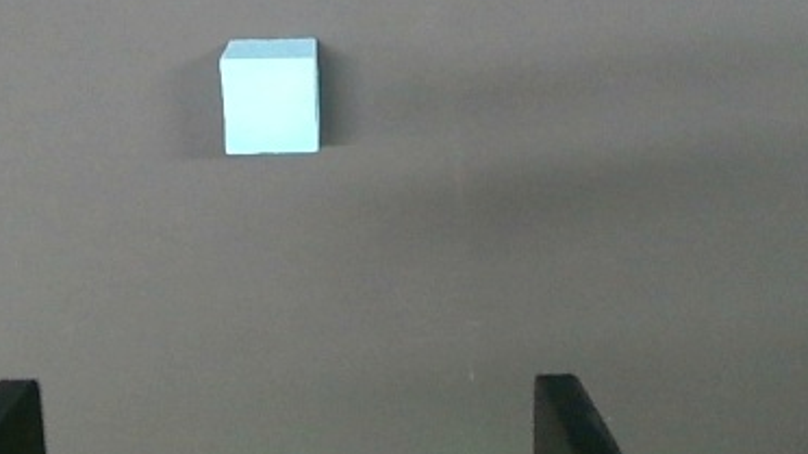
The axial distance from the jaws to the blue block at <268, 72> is 0.359 m.
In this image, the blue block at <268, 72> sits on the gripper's left.
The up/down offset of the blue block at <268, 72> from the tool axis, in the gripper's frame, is 0.056 m up.
